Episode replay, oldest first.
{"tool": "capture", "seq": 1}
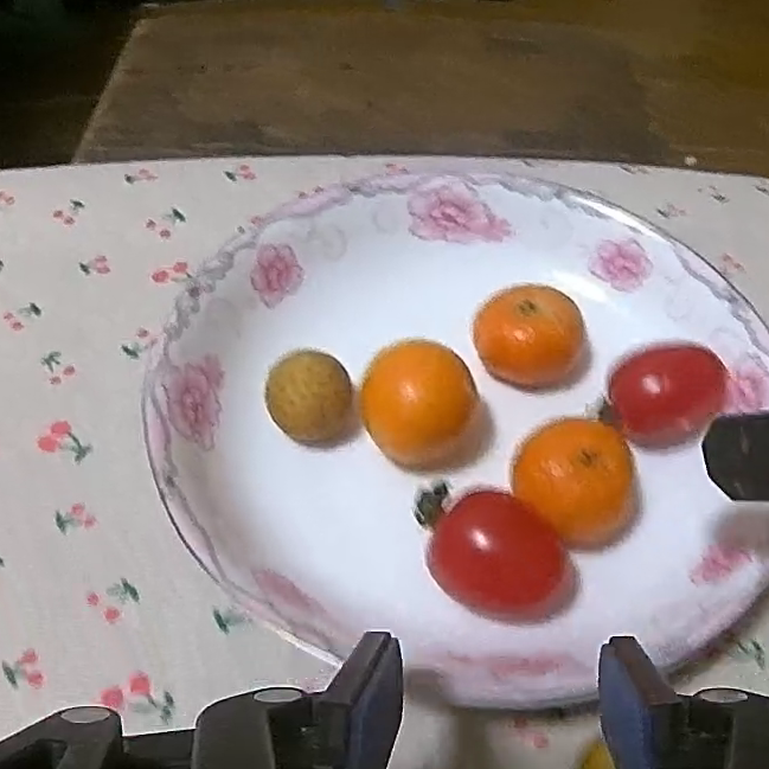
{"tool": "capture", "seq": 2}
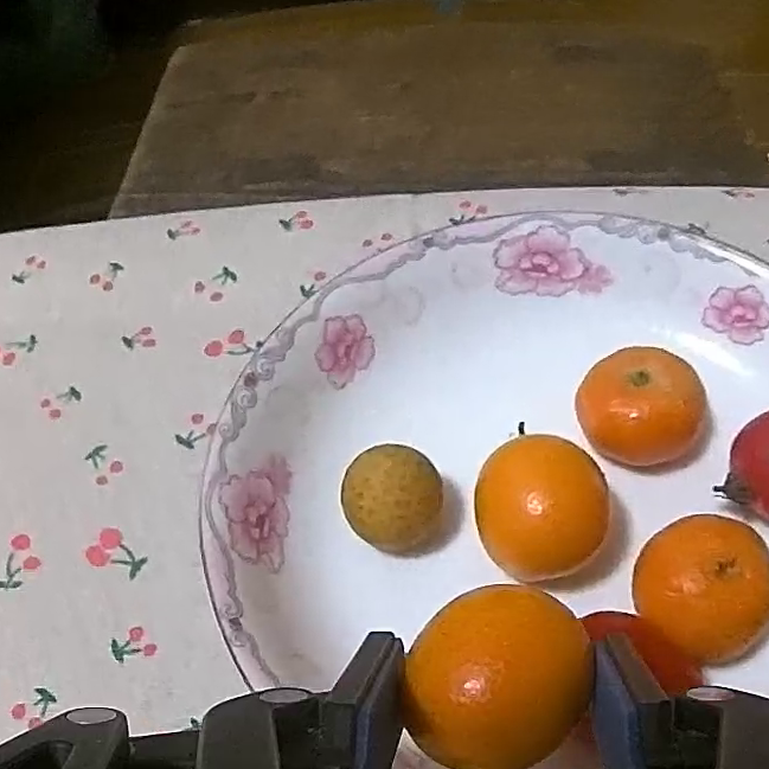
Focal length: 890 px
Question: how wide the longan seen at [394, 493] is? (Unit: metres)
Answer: 0.025 m.

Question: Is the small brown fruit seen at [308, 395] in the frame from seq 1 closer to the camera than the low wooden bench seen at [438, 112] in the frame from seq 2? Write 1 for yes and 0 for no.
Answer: 1

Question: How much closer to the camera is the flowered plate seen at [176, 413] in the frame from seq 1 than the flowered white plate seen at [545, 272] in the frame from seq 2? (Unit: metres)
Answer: 0.036 m.

